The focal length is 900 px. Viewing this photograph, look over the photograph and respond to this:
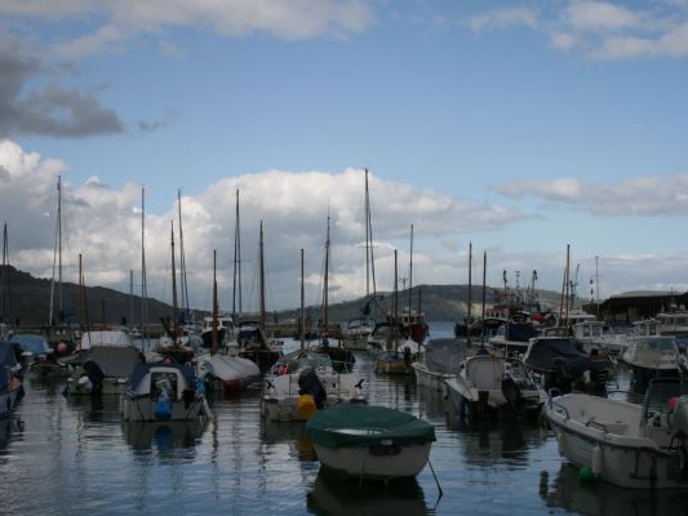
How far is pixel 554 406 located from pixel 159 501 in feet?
33.8

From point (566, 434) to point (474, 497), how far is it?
3671 millimetres

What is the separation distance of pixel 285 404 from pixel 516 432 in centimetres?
765

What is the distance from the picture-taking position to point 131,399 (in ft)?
102

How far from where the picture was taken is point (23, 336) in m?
67.9

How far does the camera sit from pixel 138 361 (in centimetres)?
4224

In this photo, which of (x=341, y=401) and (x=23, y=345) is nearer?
(x=341, y=401)

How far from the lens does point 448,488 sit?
1952cm

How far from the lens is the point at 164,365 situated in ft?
106

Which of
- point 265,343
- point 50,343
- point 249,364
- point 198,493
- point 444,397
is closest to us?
point 198,493

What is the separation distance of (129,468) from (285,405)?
8.91 m

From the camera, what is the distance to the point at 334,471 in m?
19.6

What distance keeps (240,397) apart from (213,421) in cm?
933

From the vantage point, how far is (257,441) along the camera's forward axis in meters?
26.5

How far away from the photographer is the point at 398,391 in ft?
144

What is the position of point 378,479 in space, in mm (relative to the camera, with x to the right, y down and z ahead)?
(734, 4662, 19000)

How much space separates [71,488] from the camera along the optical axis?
19.7m

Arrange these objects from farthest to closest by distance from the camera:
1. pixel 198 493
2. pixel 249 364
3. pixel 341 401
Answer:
1. pixel 249 364
2. pixel 341 401
3. pixel 198 493

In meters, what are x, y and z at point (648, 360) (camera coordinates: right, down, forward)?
(14.55, 4.90, 43.10)

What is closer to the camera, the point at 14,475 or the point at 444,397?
the point at 14,475

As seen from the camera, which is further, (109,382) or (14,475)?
(109,382)

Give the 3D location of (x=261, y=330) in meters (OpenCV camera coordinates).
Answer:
(-5.60, 4.95, 61.15)

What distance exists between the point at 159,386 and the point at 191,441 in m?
5.30
